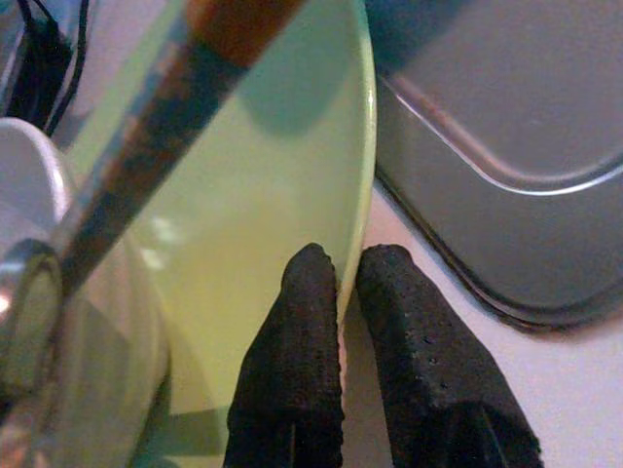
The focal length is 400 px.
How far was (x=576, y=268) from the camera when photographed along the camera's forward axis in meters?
0.077

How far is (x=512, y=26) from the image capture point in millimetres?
94

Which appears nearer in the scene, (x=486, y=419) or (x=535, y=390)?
(x=486, y=419)

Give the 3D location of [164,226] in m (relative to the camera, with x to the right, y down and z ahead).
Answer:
(-0.060, -0.003, 0.156)

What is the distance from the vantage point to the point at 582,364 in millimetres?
77

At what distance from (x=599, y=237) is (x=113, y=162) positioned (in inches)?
3.63

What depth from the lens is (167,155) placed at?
0.071 meters

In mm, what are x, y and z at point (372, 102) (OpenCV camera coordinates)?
(14, -32, 95)

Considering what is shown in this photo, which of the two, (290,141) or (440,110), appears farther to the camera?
(290,141)

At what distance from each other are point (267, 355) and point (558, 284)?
0.059 meters

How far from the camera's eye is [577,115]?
0.082 meters

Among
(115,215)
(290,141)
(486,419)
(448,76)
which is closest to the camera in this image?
(486,419)

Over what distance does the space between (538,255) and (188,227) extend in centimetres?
11.7

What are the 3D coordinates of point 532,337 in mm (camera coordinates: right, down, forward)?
(46, 21, 82)

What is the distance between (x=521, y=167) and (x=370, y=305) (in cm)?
4.6

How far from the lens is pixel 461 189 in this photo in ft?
0.312

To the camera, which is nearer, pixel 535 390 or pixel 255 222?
pixel 535 390

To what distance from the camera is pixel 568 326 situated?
0.255 feet

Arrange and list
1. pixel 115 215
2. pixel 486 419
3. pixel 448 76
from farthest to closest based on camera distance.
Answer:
1. pixel 448 76
2. pixel 115 215
3. pixel 486 419

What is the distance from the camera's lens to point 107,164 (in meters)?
0.072

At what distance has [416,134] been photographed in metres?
0.105

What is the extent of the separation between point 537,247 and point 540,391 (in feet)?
0.097
